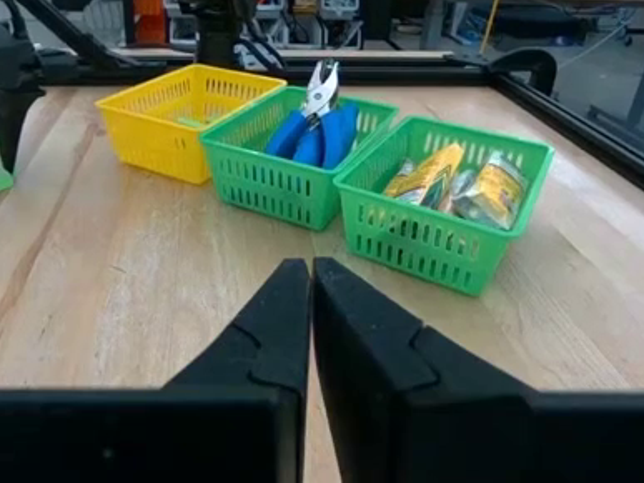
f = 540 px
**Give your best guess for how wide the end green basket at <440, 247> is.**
0.115 m

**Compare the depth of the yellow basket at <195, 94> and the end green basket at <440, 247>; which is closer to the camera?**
the end green basket

